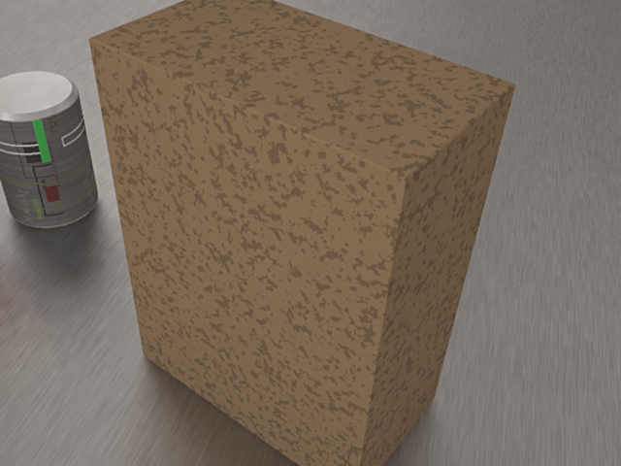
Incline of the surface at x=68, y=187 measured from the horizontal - 90 degrees
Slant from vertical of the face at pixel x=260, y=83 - 90 degrees
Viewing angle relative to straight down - 50 degrees
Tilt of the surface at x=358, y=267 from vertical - 0 degrees
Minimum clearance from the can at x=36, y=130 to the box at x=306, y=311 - 0.148 metres
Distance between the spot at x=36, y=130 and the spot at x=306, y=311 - 0.296 metres
